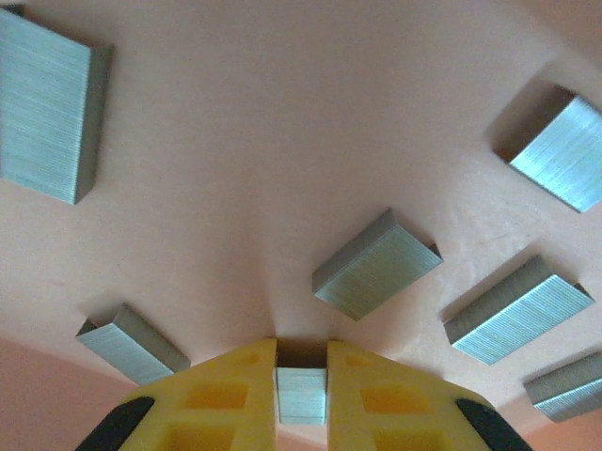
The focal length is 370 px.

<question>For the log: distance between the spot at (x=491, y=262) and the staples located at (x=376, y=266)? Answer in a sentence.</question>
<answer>The direct distance between the spot at (x=491, y=262) and the staples located at (x=376, y=266) works out to 0.024 meters.</answer>
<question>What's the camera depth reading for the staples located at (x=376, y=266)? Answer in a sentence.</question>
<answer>The z-distance from the camera to the staples located at (x=376, y=266) is 0.069 meters.</answer>
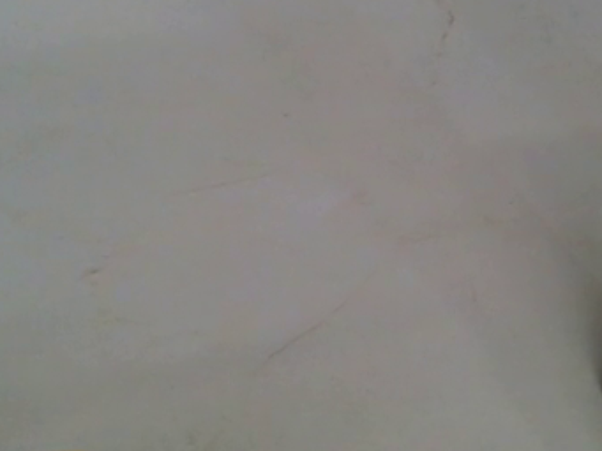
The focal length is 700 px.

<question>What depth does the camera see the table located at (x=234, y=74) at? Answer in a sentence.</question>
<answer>Measured from the camera, the table located at (x=234, y=74) is 0.202 meters away.</answer>
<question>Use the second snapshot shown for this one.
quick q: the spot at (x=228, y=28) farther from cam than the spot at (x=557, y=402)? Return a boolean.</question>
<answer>true</answer>
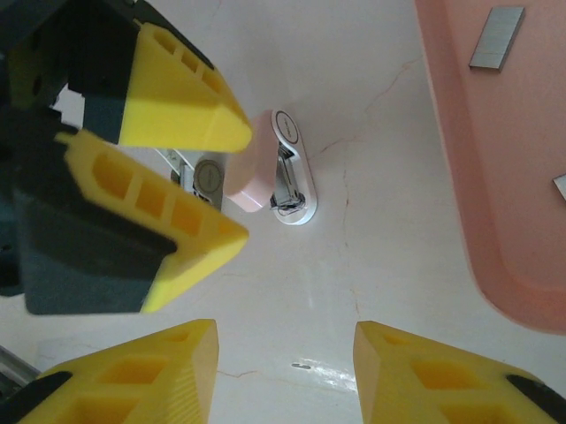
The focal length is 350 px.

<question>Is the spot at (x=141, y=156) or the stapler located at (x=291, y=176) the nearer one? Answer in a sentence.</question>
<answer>When the spot at (x=141, y=156) and the stapler located at (x=291, y=176) are compared by distance to the camera, the closer is the stapler located at (x=291, y=176).</answer>
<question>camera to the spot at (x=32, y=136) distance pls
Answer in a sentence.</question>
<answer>The photo places the spot at (x=32, y=136) at a depth of 0.079 meters.</answer>
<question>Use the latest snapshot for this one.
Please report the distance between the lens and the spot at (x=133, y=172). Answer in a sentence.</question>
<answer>Seen from the camera, the spot at (x=133, y=172) lies at a depth of 0.093 meters.</answer>
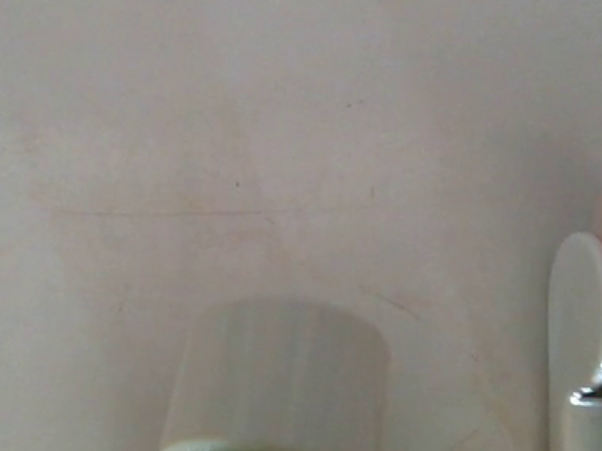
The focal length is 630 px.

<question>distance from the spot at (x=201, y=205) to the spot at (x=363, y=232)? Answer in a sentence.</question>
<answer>Measured in 3D, the distance from the spot at (x=201, y=205) to the spot at (x=363, y=232) is 0.033 meters.</answer>
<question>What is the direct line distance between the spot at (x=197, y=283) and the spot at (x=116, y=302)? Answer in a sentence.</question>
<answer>Measured point to point, the spot at (x=197, y=283) and the spot at (x=116, y=302) are 0.018 meters apart.</answer>
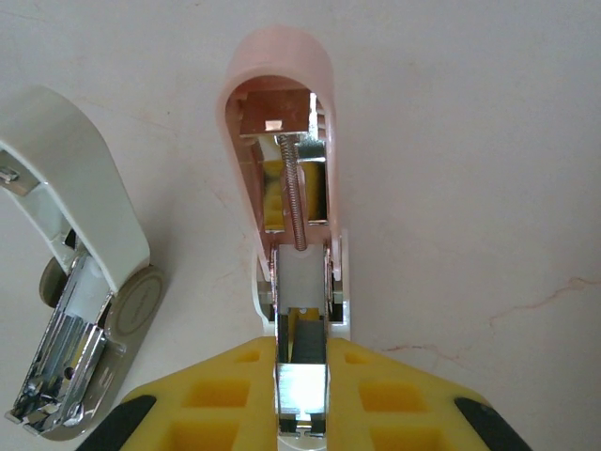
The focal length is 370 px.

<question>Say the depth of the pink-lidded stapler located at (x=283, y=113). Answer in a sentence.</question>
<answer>The distance between the lens and the pink-lidded stapler located at (x=283, y=113) is 0.074 meters.</answer>
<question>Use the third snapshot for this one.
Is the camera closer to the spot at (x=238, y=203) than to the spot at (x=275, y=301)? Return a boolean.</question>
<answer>true</answer>
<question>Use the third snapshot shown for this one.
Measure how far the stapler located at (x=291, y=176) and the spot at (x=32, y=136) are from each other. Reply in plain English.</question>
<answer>Straight-line distance, the stapler located at (x=291, y=176) to the spot at (x=32, y=136): 0.135 meters.</answer>
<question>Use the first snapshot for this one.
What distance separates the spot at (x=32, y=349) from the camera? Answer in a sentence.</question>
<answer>The depth of the spot at (x=32, y=349) is 0.098 meters.</answer>
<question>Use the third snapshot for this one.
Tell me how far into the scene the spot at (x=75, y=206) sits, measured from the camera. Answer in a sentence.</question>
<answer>As far as I can tell, the spot at (x=75, y=206) is 0.076 meters from the camera.</answer>
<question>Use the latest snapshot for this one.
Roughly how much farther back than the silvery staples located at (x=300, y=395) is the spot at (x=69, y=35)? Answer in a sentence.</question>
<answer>The spot at (x=69, y=35) is more remote from the camera than the silvery staples located at (x=300, y=395) by 0.055 meters.</answer>
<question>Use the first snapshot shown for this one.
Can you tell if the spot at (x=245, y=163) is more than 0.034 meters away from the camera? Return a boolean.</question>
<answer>true</answer>
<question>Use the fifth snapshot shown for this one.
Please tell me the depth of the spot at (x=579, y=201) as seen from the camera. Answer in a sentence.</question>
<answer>From where the picture was taken, the spot at (x=579, y=201) is about 0.118 meters away.</answer>
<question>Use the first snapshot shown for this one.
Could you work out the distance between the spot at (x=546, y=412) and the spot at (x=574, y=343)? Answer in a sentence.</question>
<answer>The actual distance between the spot at (x=546, y=412) and the spot at (x=574, y=343) is close to 0.021 meters.</answer>
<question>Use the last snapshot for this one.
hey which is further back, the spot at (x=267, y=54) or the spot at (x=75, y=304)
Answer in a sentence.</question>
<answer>Seen from the camera, of the spot at (x=267, y=54) and the spot at (x=75, y=304) the further one is the spot at (x=75, y=304).</answer>
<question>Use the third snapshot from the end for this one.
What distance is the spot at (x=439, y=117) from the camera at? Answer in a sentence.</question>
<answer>The spot at (x=439, y=117) sits 0.125 meters from the camera.</answer>
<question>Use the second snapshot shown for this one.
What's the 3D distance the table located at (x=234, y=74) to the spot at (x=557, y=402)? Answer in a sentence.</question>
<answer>The distance of the table located at (x=234, y=74) from the spot at (x=557, y=402) is about 0.125 meters.</answer>
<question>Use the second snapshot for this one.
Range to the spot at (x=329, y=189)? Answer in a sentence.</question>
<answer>In camera coordinates, the spot at (x=329, y=189) has a depth of 0.189 meters.</answer>
